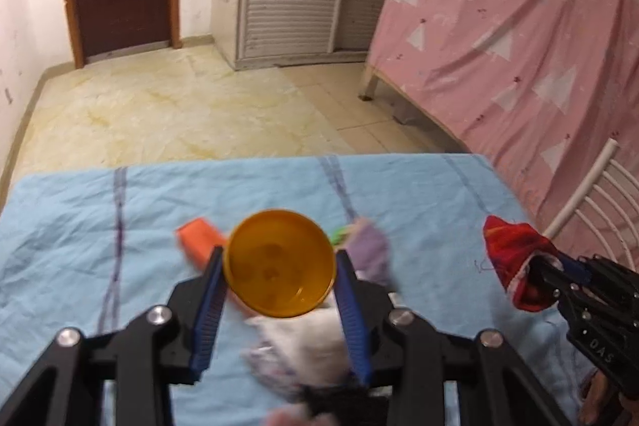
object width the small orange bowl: 4.1 cm
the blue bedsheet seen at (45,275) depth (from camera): 18.8 cm
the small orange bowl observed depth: 11.4 cm
